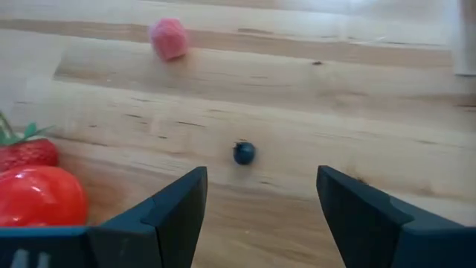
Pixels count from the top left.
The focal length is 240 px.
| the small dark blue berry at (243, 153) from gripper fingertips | 45 mm |
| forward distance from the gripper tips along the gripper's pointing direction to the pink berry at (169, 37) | 88 mm |
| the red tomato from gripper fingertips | 120 mm |
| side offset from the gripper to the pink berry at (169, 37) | left by 63 mm |
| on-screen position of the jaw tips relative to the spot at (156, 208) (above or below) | above |
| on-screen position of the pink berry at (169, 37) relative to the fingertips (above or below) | above |
